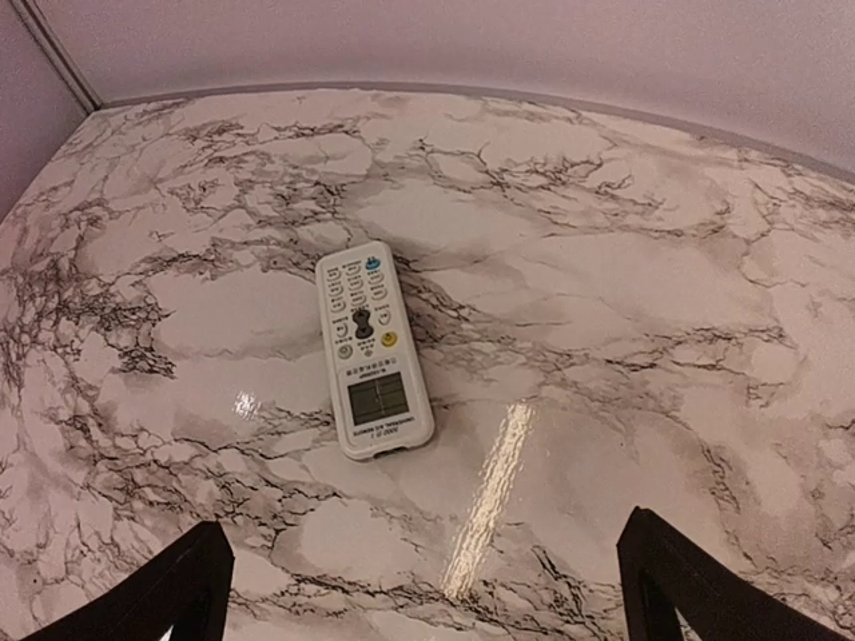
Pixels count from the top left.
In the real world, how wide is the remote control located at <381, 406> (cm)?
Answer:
4.9 cm.
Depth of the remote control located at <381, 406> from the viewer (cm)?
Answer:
22.9 cm.
